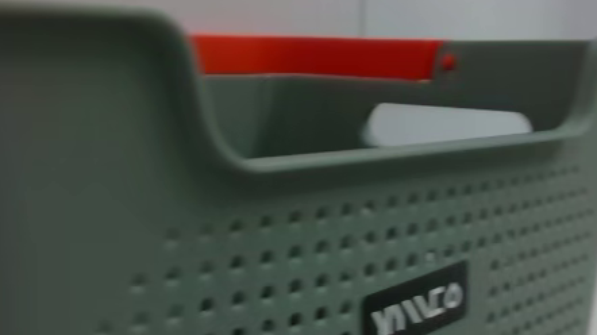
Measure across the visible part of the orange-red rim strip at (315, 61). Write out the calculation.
Real span ≈ 2.3 cm
Endpoints: (315, 75), (316, 37)
Apparent span = sqrt((316 - 315)^2 + (75 - 37)^2) = 38 px
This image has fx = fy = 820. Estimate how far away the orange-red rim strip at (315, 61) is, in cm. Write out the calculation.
Depth = focal length * real span / apparent span = 820 * 2.3 / 38 = 49.6 cm
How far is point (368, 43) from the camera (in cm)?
49.3
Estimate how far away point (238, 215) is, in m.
0.215
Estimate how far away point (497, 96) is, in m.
0.441
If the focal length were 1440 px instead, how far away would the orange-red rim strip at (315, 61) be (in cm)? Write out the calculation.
Depth = focal length * real span / apparent span = 1440 * 2.3 / 38 = 87.2 cm
